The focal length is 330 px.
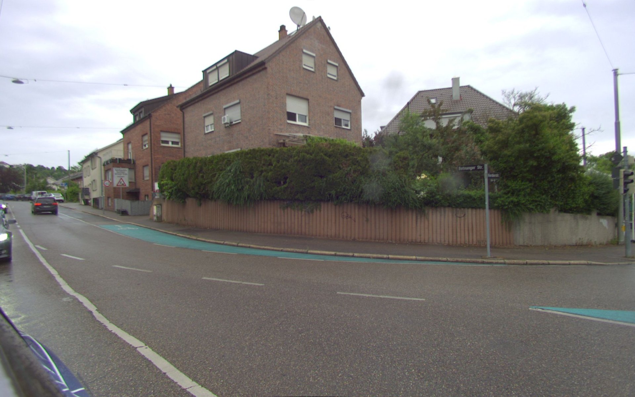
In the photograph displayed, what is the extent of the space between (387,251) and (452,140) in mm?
15526

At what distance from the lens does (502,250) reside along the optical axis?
12.4 metres

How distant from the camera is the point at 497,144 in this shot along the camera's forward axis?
531 inches

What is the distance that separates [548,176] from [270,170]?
1198 cm

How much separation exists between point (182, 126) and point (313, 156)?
610 inches

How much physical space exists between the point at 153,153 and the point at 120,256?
21713 mm

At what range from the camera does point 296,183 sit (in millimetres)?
14680

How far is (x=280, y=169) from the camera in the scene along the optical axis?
15.0 metres

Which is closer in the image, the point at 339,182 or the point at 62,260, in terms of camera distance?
the point at 62,260

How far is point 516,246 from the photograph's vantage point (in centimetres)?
1401

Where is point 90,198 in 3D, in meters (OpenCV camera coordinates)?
(-29.02, 0.10, 43.16)

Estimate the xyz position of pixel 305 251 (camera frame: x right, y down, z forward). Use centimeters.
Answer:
(-24, 180, 1126)

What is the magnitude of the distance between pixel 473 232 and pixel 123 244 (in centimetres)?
1440

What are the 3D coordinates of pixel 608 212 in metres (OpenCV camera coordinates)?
(15.12, 0.76, 16.84)

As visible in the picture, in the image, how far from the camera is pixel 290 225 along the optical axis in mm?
15306

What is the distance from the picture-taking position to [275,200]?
15.6 metres

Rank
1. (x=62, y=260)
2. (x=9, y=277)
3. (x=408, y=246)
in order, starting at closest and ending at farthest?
1. (x=9, y=277)
2. (x=62, y=260)
3. (x=408, y=246)

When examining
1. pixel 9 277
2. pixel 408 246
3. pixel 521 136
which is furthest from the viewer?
pixel 521 136

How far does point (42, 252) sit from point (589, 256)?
1839 cm

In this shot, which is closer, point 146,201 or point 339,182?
point 339,182

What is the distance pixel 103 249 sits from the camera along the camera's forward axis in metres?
11.3

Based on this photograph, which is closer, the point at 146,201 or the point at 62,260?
the point at 62,260

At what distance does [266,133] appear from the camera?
59.5 feet
